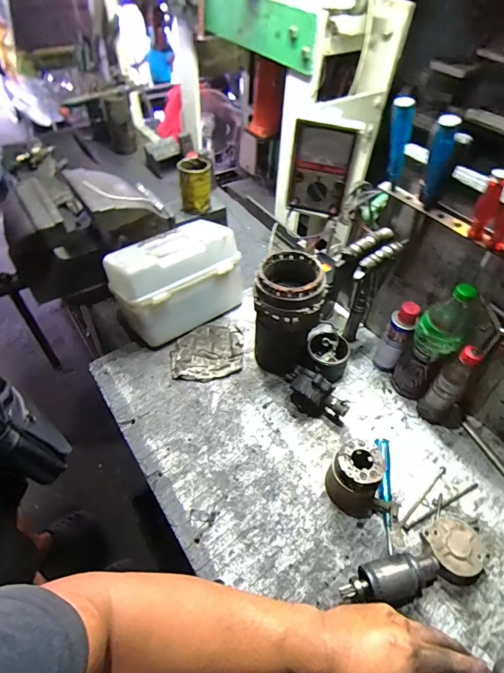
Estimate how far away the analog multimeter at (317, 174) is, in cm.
71.5
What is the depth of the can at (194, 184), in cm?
95.5
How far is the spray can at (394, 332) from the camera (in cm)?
75.7
